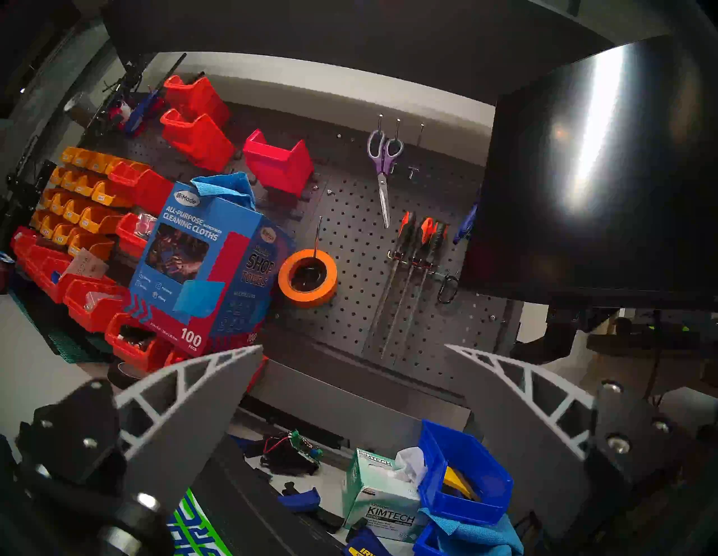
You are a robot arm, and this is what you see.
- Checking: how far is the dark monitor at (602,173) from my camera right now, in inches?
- I'd estimate 9.6 inches.
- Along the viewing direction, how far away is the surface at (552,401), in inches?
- About 2.6 inches.
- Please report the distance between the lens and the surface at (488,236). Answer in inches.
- Maybe 14.5 inches.
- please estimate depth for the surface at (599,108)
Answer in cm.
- It's roughly 25.8 centimetres from the lens.
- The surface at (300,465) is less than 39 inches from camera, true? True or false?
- true
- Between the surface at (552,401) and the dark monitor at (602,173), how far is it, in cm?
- It comes to 31.2 centimetres.
